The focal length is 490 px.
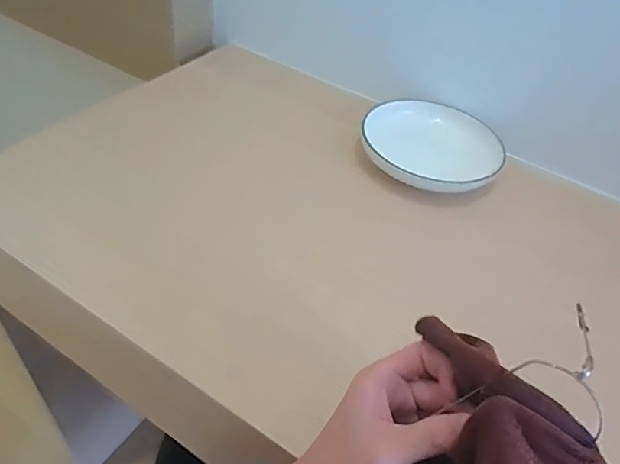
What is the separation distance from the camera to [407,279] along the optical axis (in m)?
0.684

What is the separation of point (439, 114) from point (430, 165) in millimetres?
80

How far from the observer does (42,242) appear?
57.2 cm

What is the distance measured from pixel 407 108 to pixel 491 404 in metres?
0.443

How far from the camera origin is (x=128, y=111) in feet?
2.070

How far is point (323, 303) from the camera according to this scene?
0.685 m

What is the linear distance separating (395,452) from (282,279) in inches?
16.30

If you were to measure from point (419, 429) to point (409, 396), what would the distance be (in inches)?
1.20

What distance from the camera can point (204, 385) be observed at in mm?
659

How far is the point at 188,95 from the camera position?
2.231 feet

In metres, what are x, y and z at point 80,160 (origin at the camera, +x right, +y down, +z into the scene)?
(-0.276, -0.086, 0.586)

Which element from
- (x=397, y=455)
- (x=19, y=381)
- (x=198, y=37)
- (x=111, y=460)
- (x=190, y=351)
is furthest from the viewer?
(x=19, y=381)

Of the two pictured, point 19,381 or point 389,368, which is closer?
point 389,368

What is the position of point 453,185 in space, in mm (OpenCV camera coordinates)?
(164, -53, 564)

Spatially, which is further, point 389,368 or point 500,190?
point 500,190

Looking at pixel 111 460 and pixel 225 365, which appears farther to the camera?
pixel 111 460

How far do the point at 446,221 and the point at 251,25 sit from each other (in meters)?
0.451

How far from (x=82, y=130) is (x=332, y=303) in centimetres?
39.4

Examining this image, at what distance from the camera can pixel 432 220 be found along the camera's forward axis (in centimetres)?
67.1

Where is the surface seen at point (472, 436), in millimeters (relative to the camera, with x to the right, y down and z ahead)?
(82, 104, 250)

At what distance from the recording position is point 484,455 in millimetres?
240

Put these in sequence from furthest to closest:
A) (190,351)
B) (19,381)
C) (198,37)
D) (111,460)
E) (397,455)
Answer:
(19,381) → (111,460) → (198,37) → (190,351) → (397,455)

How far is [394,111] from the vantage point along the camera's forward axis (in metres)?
0.614
